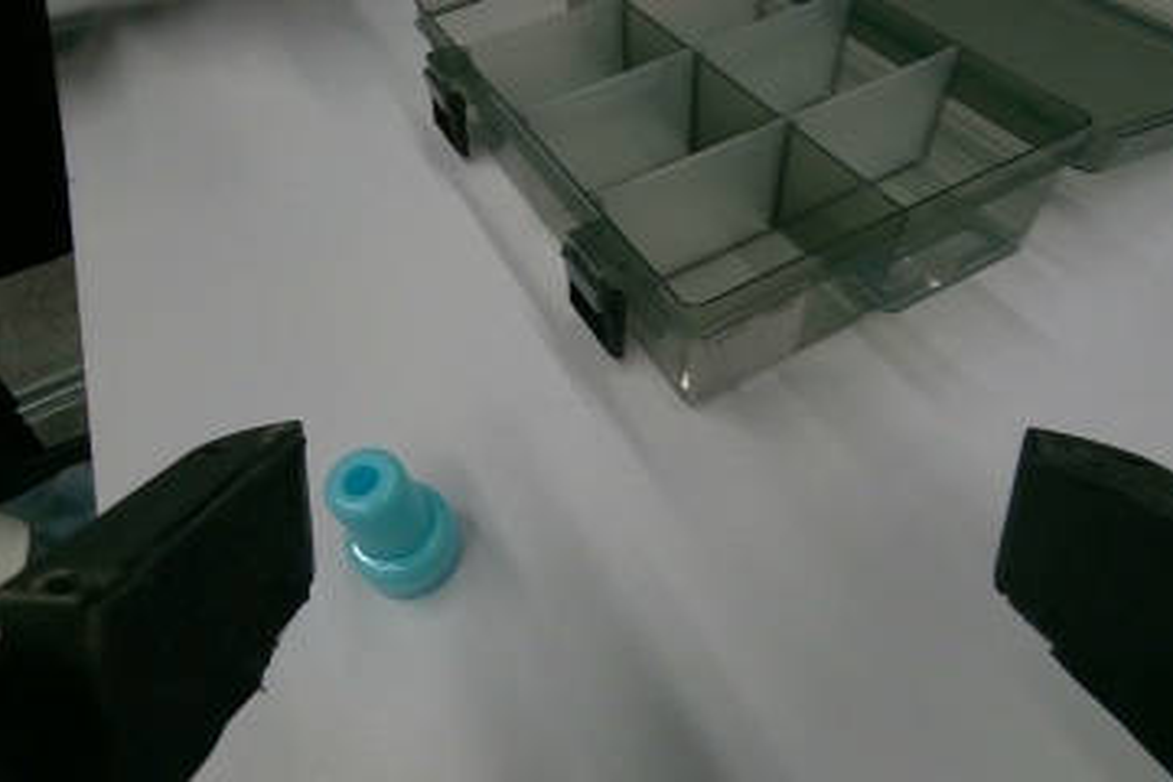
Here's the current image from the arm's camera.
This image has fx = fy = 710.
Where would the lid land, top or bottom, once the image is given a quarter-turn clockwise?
Bottom.
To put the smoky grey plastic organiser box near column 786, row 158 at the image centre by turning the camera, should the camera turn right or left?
Right.
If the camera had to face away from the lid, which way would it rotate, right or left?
Left.
